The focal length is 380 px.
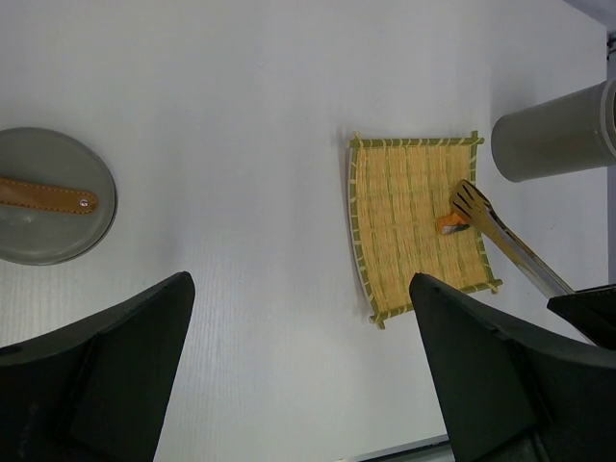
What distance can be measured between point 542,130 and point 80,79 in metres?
0.54

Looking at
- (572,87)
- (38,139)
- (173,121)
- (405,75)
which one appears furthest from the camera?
(572,87)

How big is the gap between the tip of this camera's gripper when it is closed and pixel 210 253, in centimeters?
23.3

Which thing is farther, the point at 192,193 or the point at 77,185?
the point at 192,193

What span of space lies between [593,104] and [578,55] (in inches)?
13.12

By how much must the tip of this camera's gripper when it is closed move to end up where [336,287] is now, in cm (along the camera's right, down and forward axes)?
(3.2, 4.0, 27.5)

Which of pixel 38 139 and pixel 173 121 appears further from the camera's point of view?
pixel 173 121

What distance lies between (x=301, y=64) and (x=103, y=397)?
40.4cm

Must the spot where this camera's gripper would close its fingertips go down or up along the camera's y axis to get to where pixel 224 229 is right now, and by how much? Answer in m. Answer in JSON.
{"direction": "up", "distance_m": 0.024}

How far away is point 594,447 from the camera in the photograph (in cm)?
6.0

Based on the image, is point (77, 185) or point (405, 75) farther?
point (405, 75)

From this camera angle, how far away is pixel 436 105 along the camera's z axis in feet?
1.66

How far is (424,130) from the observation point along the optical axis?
495 millimetres

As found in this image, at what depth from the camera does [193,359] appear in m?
0.35

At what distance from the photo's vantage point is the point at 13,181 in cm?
27.8

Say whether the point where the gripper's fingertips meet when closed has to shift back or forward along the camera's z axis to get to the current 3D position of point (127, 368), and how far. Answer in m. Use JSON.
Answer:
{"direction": "back", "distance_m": 0.055}

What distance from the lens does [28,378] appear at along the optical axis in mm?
61

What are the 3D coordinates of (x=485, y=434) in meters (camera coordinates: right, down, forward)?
(0.043, 0.049, 0.090)

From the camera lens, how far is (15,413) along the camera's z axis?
0.192 ft

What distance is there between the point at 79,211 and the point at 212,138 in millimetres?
136

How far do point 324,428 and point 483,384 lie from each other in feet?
1.20

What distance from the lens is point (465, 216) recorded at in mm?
495

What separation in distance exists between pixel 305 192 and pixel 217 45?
173 millimetres

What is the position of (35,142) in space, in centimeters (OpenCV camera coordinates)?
(-21.7, -7.3, 29.3)

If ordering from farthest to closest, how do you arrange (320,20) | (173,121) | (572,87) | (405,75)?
(572,87) > (405,75) > (320,20) > (173,121)

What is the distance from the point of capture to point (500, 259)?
0.55 meters

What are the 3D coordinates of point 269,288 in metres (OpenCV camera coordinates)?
(-0.041, 0.055, 0.388)
